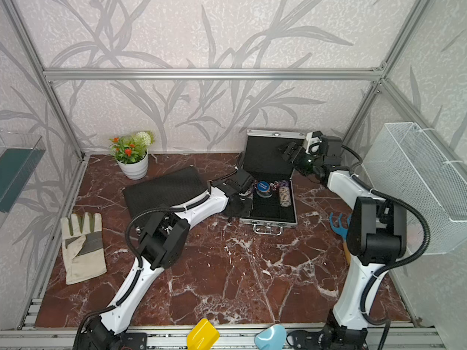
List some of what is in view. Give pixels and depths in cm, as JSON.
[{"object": "beige work glove", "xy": [82, 248], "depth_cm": 92.8}, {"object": "potted plant white pot", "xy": [130, 151], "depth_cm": 102.3}]
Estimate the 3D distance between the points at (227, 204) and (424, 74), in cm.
71.2
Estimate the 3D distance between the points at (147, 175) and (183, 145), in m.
0.22
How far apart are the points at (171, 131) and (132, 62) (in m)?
0.33
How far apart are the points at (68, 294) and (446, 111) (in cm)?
121.9
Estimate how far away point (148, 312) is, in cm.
81.6
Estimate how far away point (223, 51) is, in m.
0.93
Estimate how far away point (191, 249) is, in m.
0.94
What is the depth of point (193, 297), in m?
0.84
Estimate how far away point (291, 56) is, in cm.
93.8
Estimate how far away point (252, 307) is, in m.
0.82
